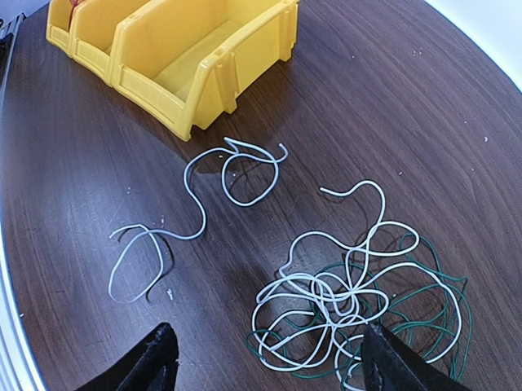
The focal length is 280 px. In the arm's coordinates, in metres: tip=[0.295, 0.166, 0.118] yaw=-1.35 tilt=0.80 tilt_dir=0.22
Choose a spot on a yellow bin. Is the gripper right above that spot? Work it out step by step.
Yellow bin: pixel (182, 57)
Spot straight below the gripper: (270, 320)
Gap right in the image ≈ -0.094 m
Gap up in the image ≈ 0.267 m
Image right, in the arm's axes = (cos(yaw), sin(yaw)) = (cos(-1.35), sin(-1.35)) = (0.219, -0.976)
Image up, in the arm's axes = (-sin(yaw), cos(yaw)) = (0.976, 0.219)
Move = gap right × image right + gap up × image up = -0.094 × (0.219, -0.976) + 0.267 × (0.976, 0.219) = (0.240, 0.150) m
Target = tip + move = (0.295, 0.166) + (0.240, 0.150) = (0.535, 0.316) m
Length of the move = √(0.240² + 0.150²) = 0.283 m
Lined up (within 0.02 m)? 0.283 ≥ 0.02, so no
